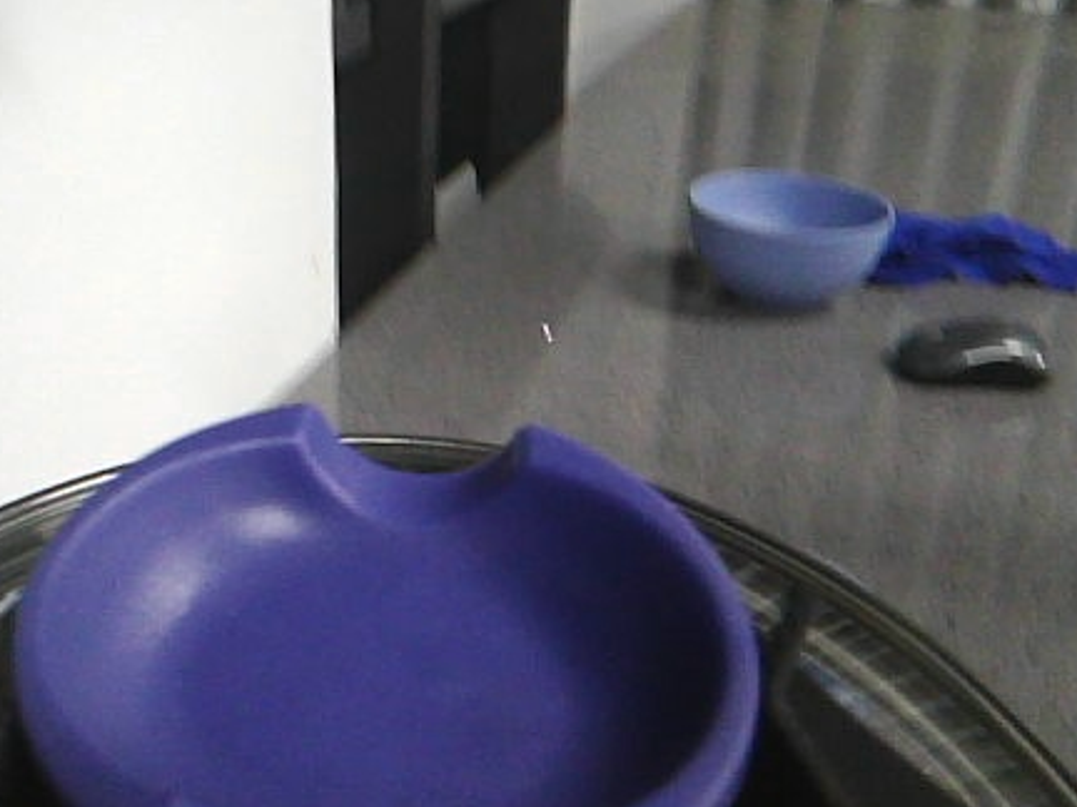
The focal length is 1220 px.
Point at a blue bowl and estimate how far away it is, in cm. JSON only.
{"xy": [789, 237], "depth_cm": 86.9}
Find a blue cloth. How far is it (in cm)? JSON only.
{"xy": [988, 247], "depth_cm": 98.5}
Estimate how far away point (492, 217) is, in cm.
112.5
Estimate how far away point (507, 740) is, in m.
0.089
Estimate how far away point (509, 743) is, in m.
0.089
